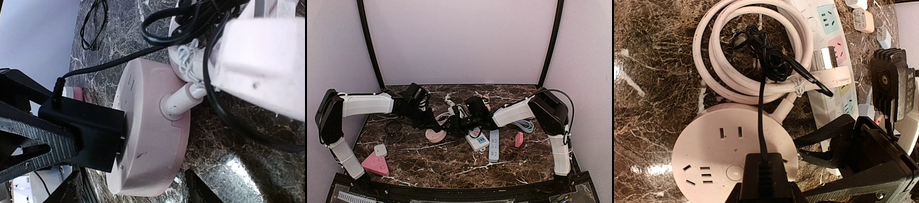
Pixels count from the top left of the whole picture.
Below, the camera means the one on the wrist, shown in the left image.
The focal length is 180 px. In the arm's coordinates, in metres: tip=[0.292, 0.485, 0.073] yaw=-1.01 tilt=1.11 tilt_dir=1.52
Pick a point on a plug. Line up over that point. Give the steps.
Plug: pixel (88, 136)
Spot straight below the gripper: (132, 179)
Error right in the picture ≈ -0.011 m
Error up in the picture ≈ 0.025 m
Picture right, in the arm's axes = (cos(yaw), sin(yaw)) = (cos(-1.01), sin(-1.01)) = (0.532, -0.847)
Picture up, in the arm's axes = (-sin(yaw), cos(yaw)) = (0.847, 0.532)
Move = error right × picture right + error up × picture up = -0.011 × (0.532, -0.847) + 0.025 × (0.847, 0.532) = (0.015, 0.023) m
Goal = tip + move = (0.292, 0.485) + (0.015, 0.023) = (0.307, 0.508) m
Length of the move = √(0.015² + 0.023²) = 0.027 m
Lined up to begin with (within 0.02 m)? 0.027 ≥ 0.02, so no
